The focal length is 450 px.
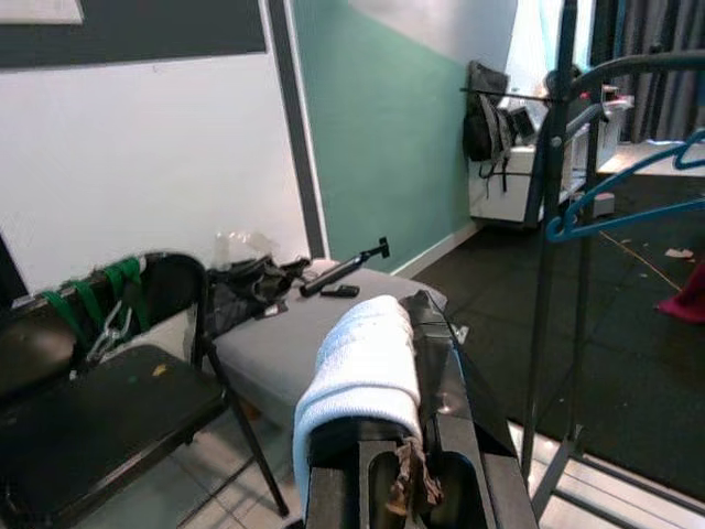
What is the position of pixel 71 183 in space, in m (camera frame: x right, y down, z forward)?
(-0.604, -0.153, 0.945)

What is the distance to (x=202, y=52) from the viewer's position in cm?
109.4

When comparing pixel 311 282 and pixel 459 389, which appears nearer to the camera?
pixel 459 389

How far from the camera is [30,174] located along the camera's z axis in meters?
0.896

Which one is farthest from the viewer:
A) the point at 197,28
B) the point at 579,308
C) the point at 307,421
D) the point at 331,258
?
the point at 331,258

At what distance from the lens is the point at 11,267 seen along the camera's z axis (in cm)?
89.2

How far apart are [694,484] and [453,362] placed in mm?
1153

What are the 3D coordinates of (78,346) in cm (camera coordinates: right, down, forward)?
(-43.9, 14.7, 70.4)

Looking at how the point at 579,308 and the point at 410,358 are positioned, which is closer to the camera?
the point at 410,358

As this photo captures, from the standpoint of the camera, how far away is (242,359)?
101.8 centimetres

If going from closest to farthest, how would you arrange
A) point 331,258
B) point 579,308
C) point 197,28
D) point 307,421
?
point 307,421 < point 579,308 < point 197,28 < point 331,258

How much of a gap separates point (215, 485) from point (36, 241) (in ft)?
2.331

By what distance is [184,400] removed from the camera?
2.907 feet

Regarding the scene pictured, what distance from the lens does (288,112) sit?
1308 millimetres

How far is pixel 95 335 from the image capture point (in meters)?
0.711

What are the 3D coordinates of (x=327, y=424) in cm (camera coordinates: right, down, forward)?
(-0.4, 2.6, 6.6)

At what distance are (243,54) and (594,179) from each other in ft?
3.030

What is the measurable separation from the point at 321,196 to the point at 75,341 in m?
0.908

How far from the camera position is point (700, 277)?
51.97 inches

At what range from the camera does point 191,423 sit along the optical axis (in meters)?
0.845

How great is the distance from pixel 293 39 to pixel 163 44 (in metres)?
0.385

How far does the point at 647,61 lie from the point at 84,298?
811mm

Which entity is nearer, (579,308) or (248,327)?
(579,308)
